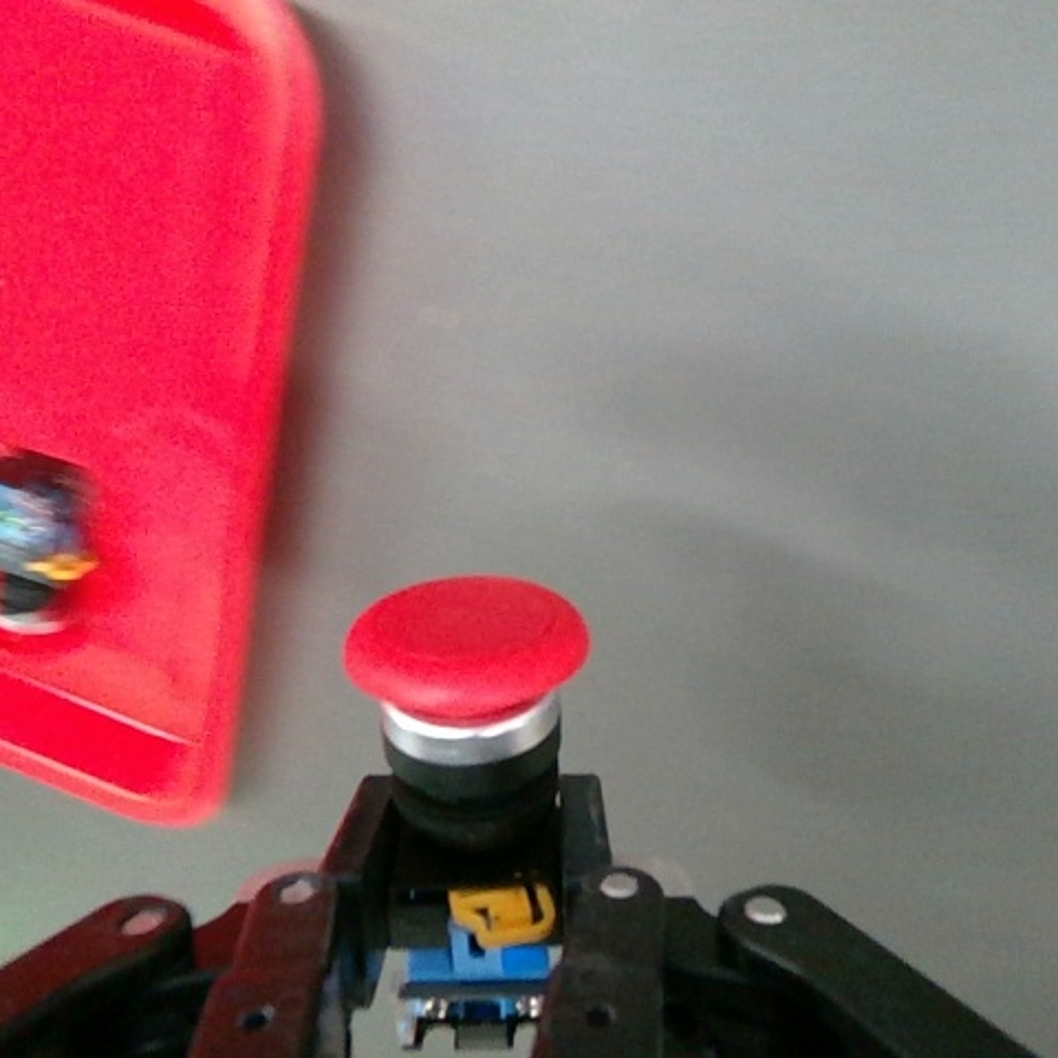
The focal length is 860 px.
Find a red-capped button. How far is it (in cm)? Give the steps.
Pixel: (463, 651)
Edge pixels: (347, 650), (587, 650)
Size in pixels = 587 − 347 = 240 px
Real size ≈ 3.6 cm
Distance = focal length × real size / size in pixels = 860 × 3.6 / 240 = 12.9 cm
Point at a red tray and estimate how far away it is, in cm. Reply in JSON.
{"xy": [71, 181], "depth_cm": 28.5}
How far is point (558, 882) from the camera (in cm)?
13.1
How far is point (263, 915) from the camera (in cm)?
11.4
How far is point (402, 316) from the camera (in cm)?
27.9
